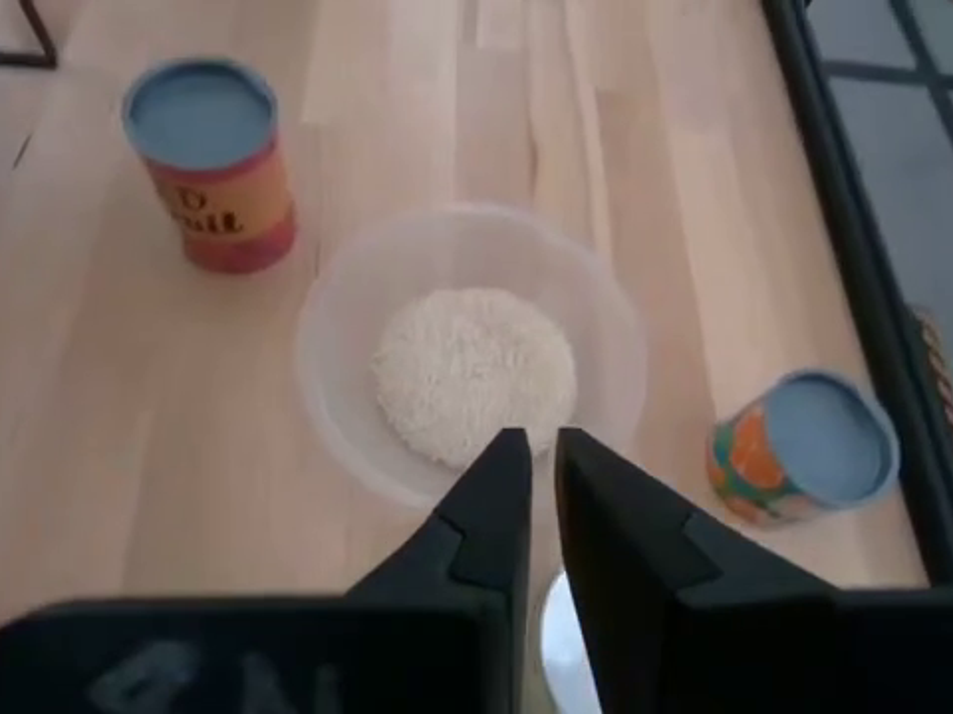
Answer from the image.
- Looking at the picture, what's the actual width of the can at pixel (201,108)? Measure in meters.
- Roughly 0.060 meters.
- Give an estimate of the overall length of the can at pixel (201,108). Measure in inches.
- Roughly 4.0 inches.
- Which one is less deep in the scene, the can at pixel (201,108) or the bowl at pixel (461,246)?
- The can.
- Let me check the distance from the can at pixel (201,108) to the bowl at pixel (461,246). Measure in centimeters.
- Roughly 13.7 centimeters.
